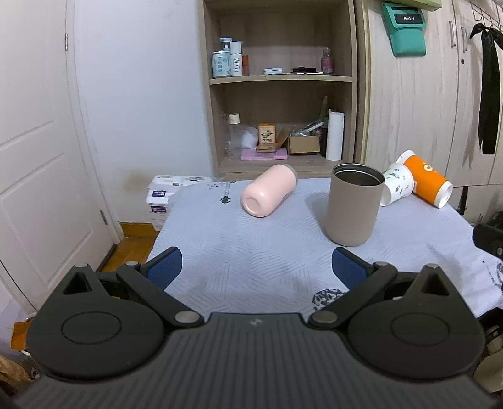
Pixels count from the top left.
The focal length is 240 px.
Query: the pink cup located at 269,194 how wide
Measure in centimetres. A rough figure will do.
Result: Roughly 6 cm
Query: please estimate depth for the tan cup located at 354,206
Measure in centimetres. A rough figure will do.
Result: Roughly 28 cm
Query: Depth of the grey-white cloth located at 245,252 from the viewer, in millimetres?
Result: Roughly 321 mm
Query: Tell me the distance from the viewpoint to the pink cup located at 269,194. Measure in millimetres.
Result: Roughly 375 mm
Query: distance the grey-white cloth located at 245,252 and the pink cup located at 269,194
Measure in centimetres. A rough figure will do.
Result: Roughly 10 cm
